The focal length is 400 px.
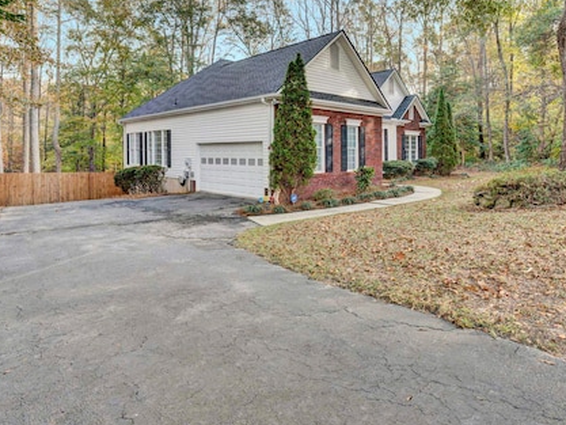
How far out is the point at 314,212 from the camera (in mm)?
10791

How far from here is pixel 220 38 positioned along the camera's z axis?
2709 cm

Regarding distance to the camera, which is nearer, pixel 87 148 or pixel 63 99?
pixel 63 99

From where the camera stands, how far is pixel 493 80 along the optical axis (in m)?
24.7

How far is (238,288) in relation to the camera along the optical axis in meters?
4.65

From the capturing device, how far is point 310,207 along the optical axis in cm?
1140

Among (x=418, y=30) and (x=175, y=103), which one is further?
(x=418, y=30)

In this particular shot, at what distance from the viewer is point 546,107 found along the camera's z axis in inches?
909

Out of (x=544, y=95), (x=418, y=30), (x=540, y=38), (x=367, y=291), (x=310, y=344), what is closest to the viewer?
(x=310, y=344)

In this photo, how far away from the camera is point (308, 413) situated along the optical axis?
228 cm

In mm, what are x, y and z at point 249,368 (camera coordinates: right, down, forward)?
(-224, 1074, 2814)

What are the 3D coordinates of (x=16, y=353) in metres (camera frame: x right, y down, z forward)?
(-2.01, 1.07, 3.23)

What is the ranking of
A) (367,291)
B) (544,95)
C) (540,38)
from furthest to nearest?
(544,95) → (540,38) → (367,291)

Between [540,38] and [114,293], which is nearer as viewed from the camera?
[114,293]

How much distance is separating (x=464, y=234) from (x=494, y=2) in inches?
340

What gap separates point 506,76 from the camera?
23909mm

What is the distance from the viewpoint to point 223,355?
3036mm

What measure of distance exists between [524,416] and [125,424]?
2181 mm

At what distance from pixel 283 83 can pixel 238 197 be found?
429 cm

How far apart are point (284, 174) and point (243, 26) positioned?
19707mm

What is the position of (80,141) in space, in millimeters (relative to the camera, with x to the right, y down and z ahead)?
(-12596, -4481, 25812)

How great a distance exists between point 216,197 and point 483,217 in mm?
9429

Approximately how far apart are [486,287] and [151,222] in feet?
25.3
